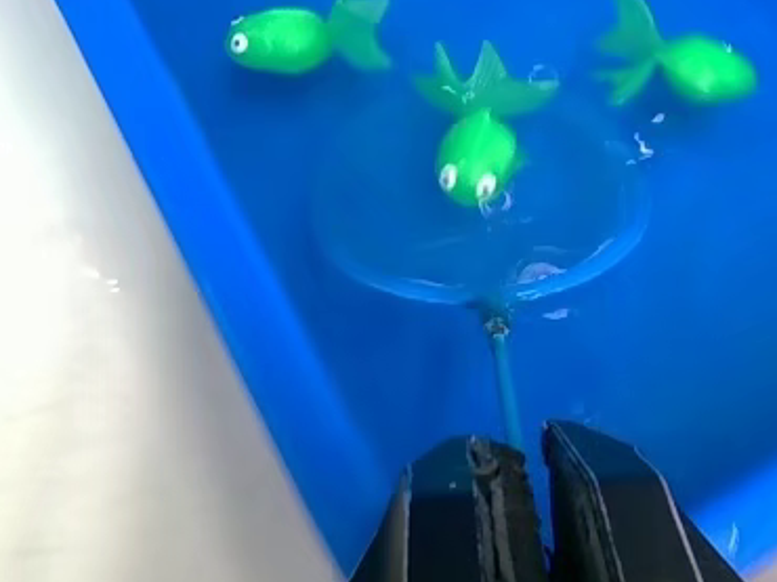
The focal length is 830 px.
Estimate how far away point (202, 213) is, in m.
0.122
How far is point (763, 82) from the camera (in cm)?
18.9
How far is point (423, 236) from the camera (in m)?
0.161
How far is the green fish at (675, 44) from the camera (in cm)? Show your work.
True size ~ 2.9 cm
Endpoints: (599, 44), (729, 44)
Apparent size = 729 - 599 = 130 px
Depth = focal length * true size / apparent size = 830 * 2.9 / 130 = 18.5 cm
